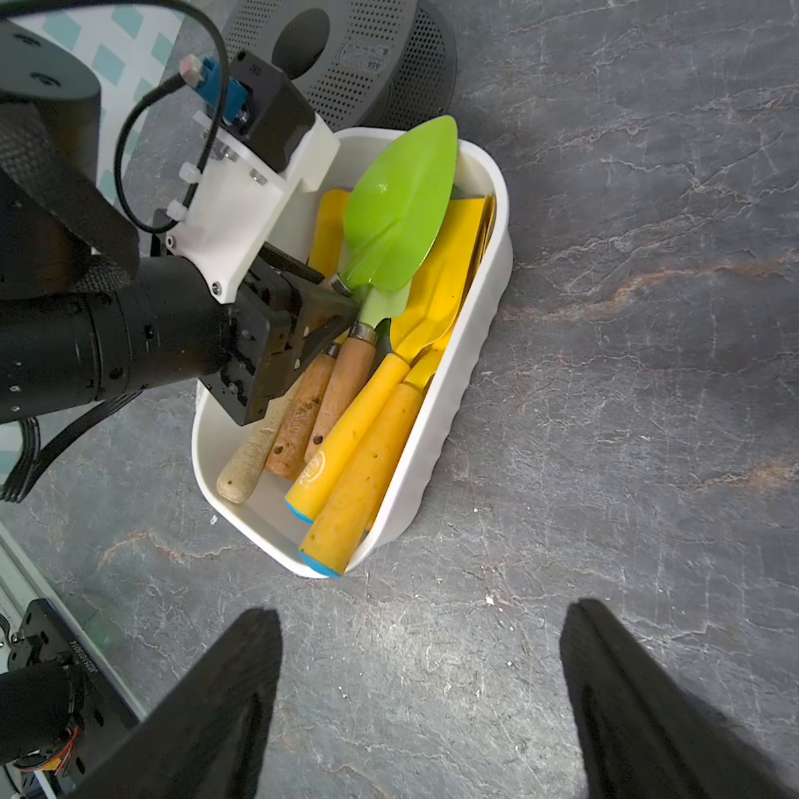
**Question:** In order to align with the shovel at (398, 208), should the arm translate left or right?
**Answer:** left

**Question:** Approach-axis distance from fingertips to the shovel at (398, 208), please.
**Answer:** about 21.7 cm

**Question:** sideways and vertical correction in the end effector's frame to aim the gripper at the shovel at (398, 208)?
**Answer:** left 1.5 cm, up 5.8 cm

